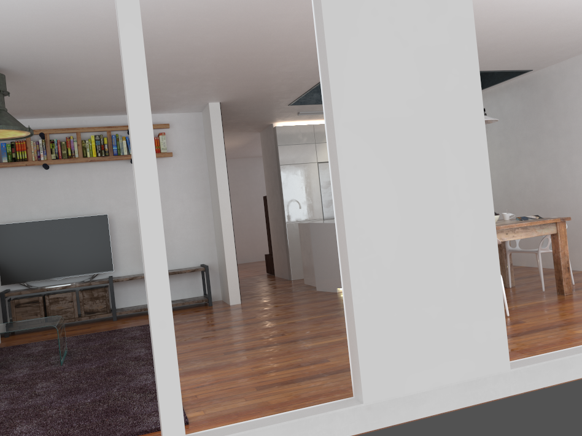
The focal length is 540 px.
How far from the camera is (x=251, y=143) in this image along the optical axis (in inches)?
422

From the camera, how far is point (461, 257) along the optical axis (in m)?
2.57

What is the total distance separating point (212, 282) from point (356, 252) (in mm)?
5018

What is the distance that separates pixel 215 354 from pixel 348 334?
2.08 meters

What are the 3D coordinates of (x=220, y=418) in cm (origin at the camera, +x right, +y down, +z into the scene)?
(-37, 106, 287)

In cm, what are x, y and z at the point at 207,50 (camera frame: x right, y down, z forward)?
(-72, -144, 467)

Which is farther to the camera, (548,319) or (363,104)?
(548,319)

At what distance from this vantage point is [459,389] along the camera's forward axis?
2659 millimetres

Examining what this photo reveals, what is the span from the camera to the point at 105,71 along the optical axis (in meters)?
4.97

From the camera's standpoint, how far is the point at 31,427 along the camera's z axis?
9.81 ft

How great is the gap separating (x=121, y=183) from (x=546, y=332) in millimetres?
5116

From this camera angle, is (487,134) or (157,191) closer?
(157,191)

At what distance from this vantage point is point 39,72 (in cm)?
480

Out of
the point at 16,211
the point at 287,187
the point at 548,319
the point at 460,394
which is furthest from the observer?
the point at 287,187

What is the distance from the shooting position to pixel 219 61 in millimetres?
5008

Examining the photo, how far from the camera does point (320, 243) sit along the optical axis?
23.0 ft

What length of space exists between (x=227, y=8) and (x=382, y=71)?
177cm

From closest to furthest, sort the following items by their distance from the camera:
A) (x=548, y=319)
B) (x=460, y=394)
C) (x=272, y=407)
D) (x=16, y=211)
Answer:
(x=460, y=394), (x=272, y=407), (x=548, y=319), (x=16, y=211)

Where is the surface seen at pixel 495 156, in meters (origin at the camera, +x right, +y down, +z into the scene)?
(2.90, -0.87, 7.71)

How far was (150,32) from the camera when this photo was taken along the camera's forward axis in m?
4.11

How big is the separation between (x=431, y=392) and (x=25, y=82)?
4.49m

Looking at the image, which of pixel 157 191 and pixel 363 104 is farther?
pixel 363 104

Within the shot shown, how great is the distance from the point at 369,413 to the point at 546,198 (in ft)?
17.6
